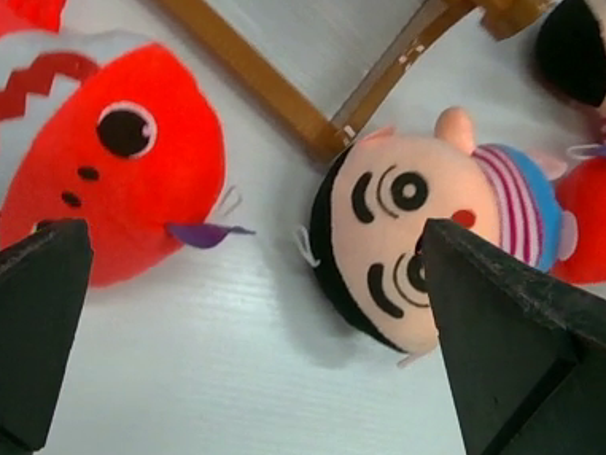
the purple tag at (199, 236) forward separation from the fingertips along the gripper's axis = 6.2 centimetres
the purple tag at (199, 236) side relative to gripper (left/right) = left
